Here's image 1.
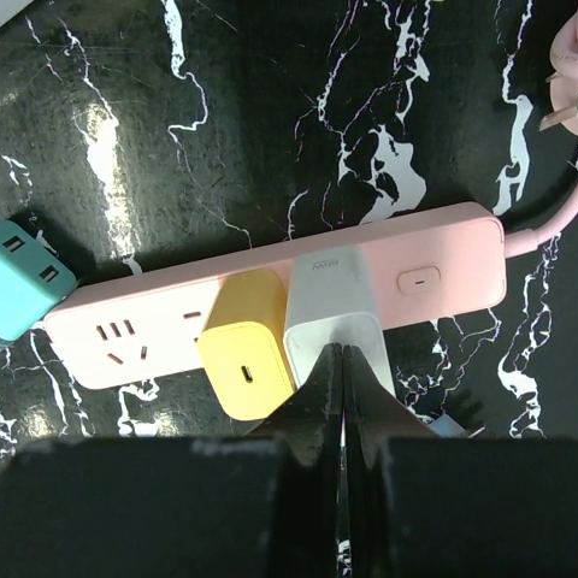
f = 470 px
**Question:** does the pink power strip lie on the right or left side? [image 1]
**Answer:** Left

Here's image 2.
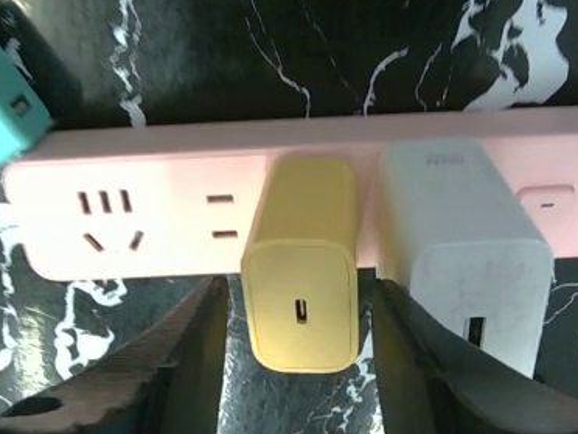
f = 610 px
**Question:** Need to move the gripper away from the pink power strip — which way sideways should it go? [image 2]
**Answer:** Right

